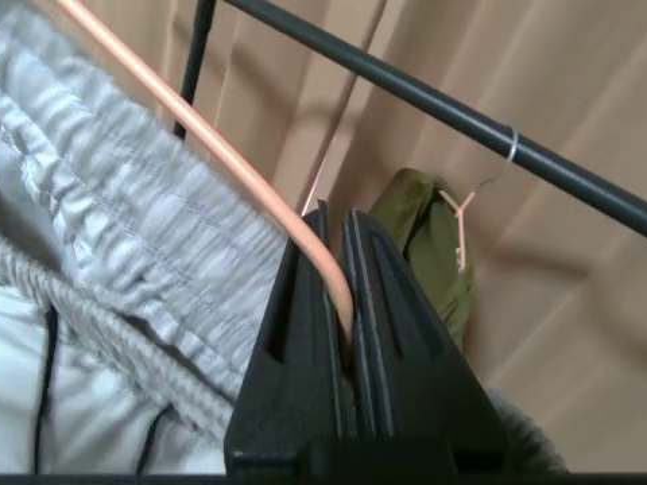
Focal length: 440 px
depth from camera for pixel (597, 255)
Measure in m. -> About 0.567 meters from the camera.
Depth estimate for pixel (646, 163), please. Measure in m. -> Close to 0.505 meters.
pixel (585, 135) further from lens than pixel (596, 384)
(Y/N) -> N
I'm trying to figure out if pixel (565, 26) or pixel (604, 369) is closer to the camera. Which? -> Pixel (565, 26).
